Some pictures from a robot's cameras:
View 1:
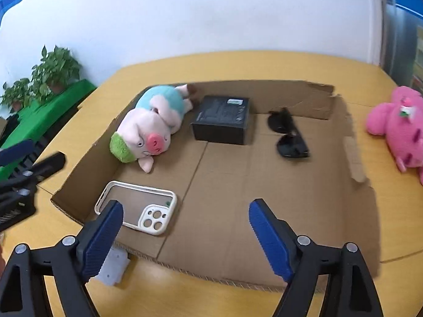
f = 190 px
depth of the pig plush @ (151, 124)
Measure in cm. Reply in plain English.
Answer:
It's 31.7cm away.
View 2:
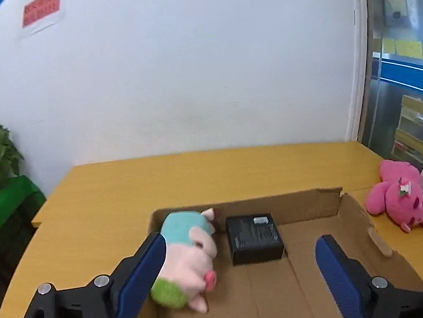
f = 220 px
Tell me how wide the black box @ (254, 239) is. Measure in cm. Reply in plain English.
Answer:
I'd put it at 10.2cm.
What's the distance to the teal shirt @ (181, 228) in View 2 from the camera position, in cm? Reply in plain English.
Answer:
35.5cm from the camera.
